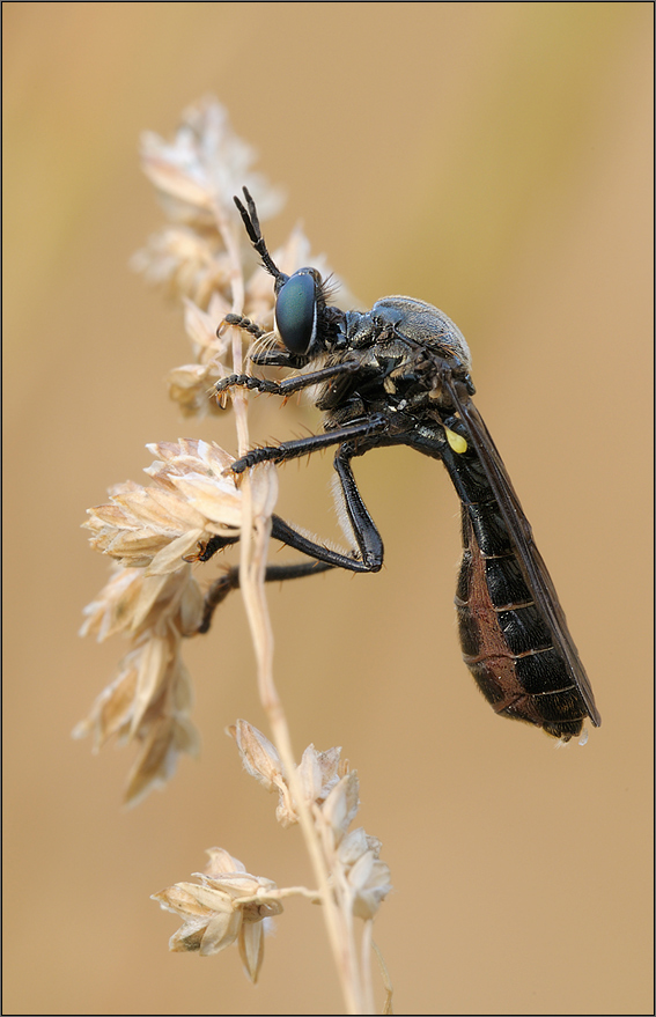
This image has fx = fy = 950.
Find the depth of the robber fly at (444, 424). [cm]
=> ~3.0 centimetres
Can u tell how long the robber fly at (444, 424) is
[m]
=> ~0.019 metres
